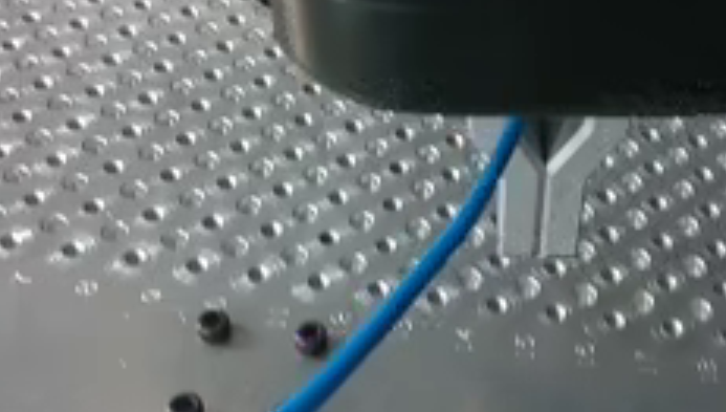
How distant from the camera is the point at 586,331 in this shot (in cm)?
30.9

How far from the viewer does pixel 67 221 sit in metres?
0.335

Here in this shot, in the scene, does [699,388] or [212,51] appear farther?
[212,51]

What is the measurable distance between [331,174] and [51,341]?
11.1 cm

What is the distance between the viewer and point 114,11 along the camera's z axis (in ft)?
1.388

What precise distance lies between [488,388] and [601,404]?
35mm

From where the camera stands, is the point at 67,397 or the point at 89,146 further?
the point at 89,146

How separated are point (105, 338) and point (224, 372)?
3.9 cm

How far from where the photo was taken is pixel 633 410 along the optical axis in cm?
28.9

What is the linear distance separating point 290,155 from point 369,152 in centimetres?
3.0

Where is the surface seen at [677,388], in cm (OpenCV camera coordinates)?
(9.9, 5.8, 29.5)

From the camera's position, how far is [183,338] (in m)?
0.303

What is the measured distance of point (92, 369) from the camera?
0.963 ft

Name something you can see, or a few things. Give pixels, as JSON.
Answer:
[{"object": "cable", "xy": [394, 306]}]

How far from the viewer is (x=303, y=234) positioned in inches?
13.19

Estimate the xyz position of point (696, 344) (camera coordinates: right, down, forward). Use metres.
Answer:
(0.110, 0.046, 0.307)

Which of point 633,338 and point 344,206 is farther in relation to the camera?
point 344,206

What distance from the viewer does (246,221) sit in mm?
338
